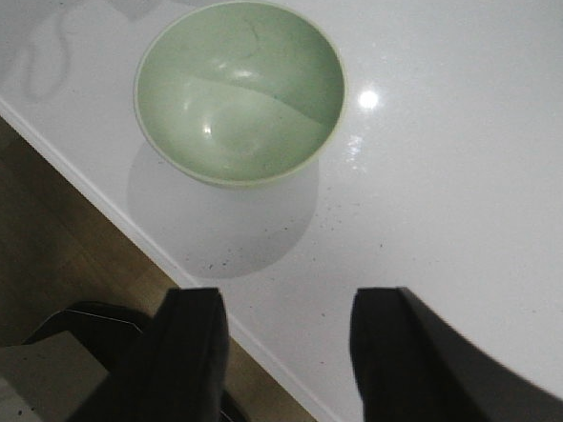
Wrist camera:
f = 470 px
Which one is less deep in the scene, the surface at [385, 359] or the green bowl located at [239, 89]?
the surface at [385, 359]
Say which is nearer to the lens: the surface at [420, 274] or the surface at [101, 384].
the surface at [101, 384]
Calculate the distance from the green bowl located at [239, 89] to the surface at [420, 274].
~18.4 centimeters
How far apart, point to point, are the surface at [112, 211] and the surface at [280, 73]?
~15.5 centimeters
